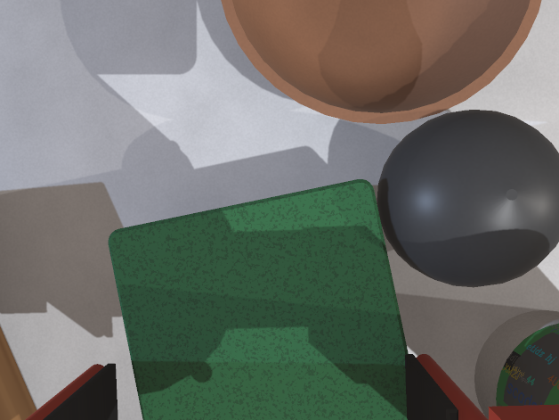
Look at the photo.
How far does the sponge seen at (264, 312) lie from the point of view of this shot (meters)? 0.106m
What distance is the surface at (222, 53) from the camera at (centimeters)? 14.1cm
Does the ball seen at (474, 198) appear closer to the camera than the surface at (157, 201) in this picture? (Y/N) Y
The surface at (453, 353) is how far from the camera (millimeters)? 137mm
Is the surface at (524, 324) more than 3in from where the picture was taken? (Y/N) Y
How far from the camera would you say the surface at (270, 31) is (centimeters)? 12.8cm
